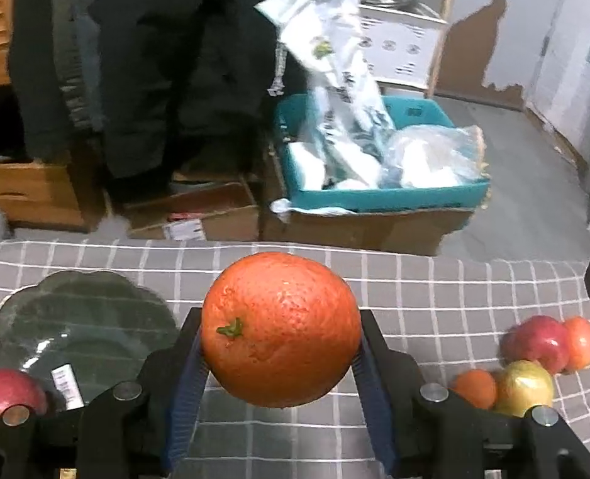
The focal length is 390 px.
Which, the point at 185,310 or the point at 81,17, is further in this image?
the point at 81,17

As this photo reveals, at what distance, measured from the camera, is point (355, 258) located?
43.0 centimetres

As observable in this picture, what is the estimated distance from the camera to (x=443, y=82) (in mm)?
1624

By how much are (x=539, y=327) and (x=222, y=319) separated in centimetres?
38.5

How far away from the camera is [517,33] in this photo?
140.6 cm

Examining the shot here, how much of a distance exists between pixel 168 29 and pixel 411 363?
52.3cm

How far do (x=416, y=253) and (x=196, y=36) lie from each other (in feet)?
1.808

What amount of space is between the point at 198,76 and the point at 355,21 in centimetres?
28.8

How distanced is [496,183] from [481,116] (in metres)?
0.531

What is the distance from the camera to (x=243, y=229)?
792mm

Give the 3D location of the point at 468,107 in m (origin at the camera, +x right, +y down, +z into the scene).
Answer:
(0.834, -0.614, 1.626)

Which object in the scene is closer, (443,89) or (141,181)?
(141,181)

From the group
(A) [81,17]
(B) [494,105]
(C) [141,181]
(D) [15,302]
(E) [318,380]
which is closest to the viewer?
(E) [318,380]

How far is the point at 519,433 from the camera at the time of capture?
67 millimetres

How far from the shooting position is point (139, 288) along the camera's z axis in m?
0.339

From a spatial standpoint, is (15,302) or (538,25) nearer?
(15,302)

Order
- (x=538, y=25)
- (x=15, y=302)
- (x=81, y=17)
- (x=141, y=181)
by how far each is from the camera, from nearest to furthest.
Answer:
(x=15, y=302), (x=81, y=17), (x=141, y=181), (x=538, y=25)

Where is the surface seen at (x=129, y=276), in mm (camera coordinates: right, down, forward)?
(-177, 42, 387)

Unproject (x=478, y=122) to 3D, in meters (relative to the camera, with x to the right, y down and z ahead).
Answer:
(0.836, -0.514, 1.544)

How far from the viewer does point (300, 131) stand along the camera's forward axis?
0.693 m

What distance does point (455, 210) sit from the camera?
63.5 centimetres

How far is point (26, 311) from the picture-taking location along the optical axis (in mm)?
328

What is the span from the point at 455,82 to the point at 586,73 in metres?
0.680
